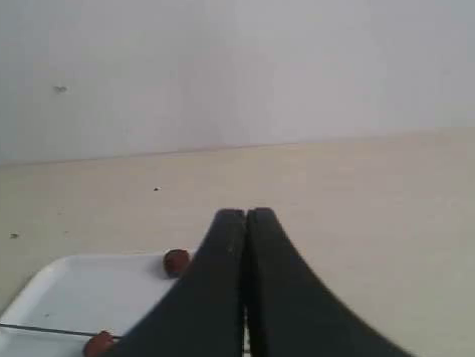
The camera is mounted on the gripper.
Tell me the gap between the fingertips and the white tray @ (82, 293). about 15.7 inches
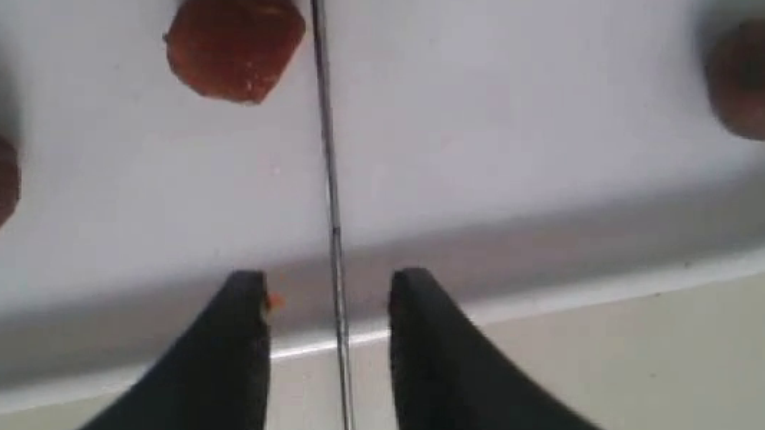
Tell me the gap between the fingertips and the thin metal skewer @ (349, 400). about 2.4 inches
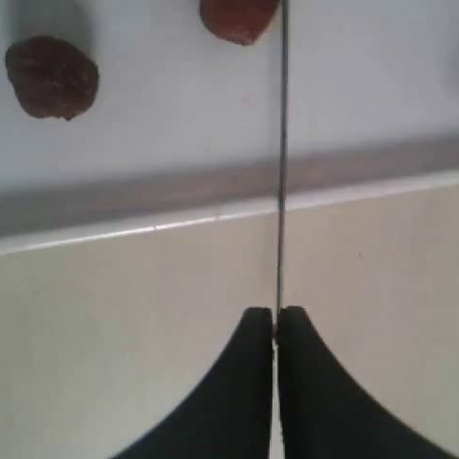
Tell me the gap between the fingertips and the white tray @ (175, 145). about 3.6 inches
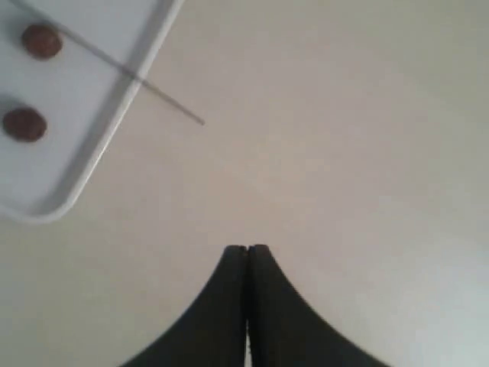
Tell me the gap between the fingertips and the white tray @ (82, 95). about 9.3 inches
